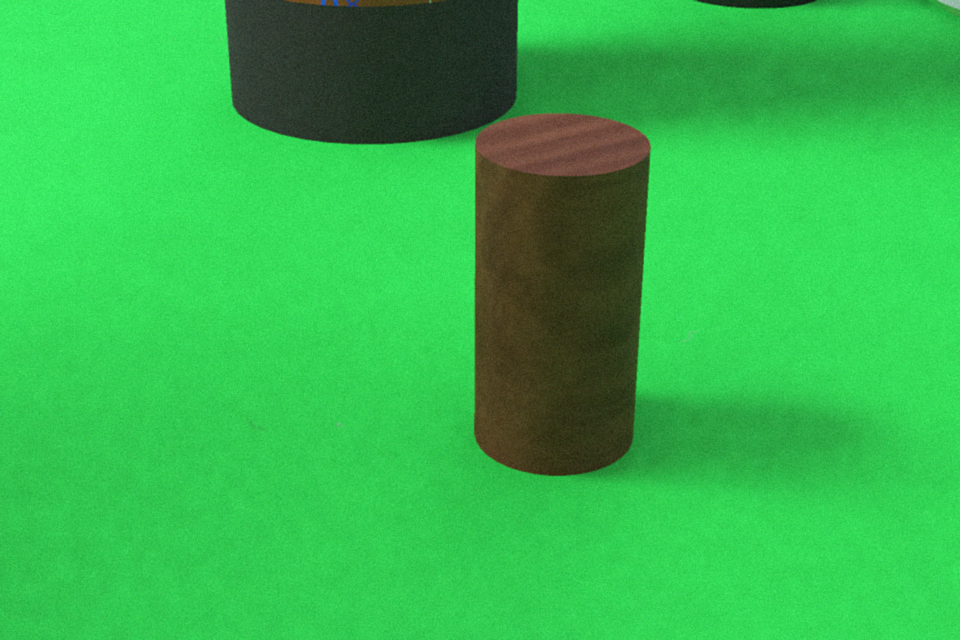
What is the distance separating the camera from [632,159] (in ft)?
0.848

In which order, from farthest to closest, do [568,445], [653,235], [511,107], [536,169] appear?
[511,107]
[653,235]
[568,445]
[536,169]

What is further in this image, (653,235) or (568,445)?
(653,235)

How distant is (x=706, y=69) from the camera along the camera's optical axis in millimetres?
492

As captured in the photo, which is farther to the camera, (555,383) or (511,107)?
(511,107)

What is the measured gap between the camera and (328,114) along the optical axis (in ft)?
1.401

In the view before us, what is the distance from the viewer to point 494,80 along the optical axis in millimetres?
442

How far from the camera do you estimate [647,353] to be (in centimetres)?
32.1

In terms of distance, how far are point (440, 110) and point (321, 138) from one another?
0.035 metres

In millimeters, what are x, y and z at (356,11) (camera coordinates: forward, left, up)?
(412, 34, 84)

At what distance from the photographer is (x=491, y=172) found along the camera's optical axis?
0.258 m

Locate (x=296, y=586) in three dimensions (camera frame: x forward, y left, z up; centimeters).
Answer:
(25.0, 3.0, -4.4)

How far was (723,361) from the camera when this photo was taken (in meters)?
0.318

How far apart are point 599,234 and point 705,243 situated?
0.389ft

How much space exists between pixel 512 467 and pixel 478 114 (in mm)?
182

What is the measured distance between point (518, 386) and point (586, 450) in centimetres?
1.8

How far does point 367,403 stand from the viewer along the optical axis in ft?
0.991

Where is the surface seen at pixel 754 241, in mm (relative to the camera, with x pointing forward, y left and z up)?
(372, -68, 19)

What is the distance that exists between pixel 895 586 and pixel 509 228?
8.8cm

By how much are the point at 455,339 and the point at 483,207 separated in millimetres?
67

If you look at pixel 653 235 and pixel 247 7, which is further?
pixel 247 7

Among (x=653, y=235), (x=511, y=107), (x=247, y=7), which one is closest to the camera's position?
(x=653, y=235)

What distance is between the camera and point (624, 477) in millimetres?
279
